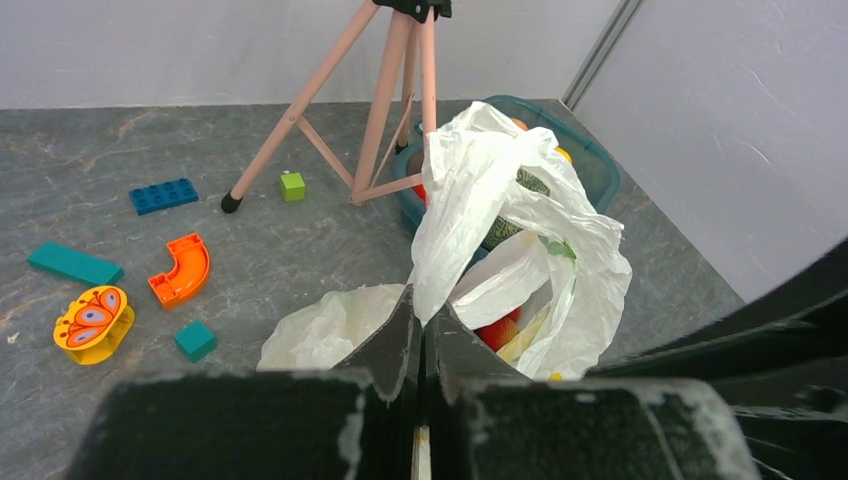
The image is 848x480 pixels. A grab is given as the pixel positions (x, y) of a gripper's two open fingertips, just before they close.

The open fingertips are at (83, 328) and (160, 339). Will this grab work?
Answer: No

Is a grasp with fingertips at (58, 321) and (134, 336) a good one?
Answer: Yes

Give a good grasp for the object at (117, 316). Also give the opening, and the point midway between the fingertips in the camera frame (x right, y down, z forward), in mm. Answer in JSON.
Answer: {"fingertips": [[58, 374], [134, 291]], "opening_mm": 89, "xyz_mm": [-301, 79, 389]}

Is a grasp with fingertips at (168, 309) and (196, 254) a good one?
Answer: No

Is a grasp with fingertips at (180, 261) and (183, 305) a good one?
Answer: No

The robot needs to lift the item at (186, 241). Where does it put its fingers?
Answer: [[161, 270], [218, 280]]

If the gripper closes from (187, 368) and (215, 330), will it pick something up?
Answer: Yes

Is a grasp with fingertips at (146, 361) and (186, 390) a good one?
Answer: No

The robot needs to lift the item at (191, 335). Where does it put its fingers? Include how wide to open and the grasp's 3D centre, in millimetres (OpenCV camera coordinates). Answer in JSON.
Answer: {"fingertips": [[152, 353], [238, 347]], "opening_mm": 72, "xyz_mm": [-220, 102, 404]}

